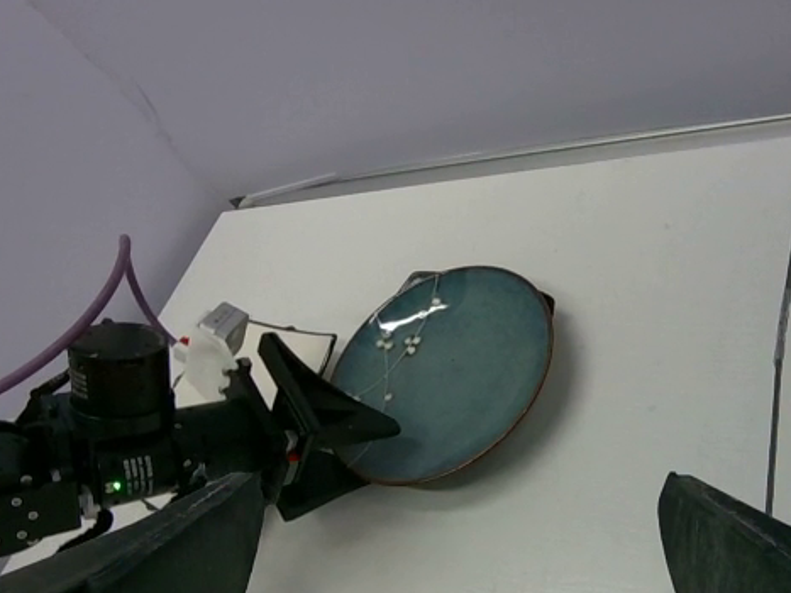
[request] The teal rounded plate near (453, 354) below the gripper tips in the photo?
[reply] No.
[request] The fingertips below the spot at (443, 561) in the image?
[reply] No.
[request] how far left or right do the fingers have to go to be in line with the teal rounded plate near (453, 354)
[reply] 0.5 cm left.
